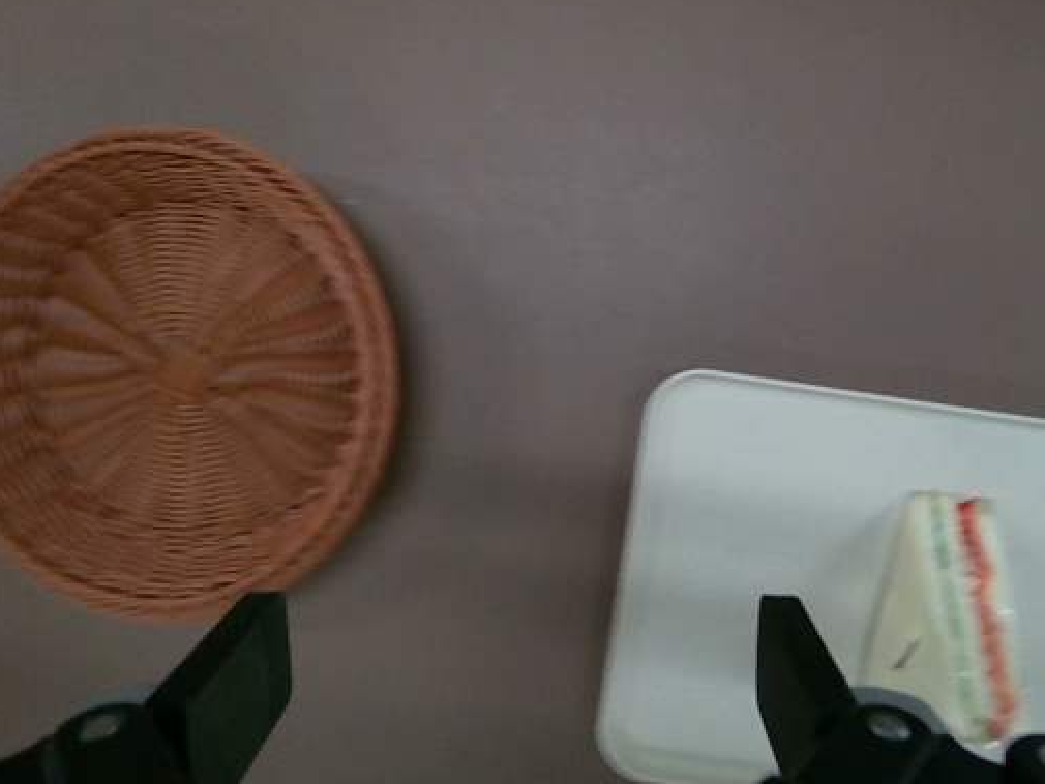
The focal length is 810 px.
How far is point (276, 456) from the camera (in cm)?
50.9
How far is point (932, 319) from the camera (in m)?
0.498
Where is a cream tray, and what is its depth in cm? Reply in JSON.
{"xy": [750, 522], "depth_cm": 50.6}
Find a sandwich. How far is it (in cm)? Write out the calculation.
Location: (948, 615)
Endpoints: (874, 620), (1010, 620)
Size in the image = 1010 - 874 = 136 px
Actual size ≈ 8.3 cm
Depth = focal length · actual size / size in the image = 810 · 8.3 / 136 = 49.4 cm
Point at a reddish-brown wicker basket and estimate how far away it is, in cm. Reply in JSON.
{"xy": [158, 371], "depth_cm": 51.2}
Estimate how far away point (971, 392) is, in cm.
49.8
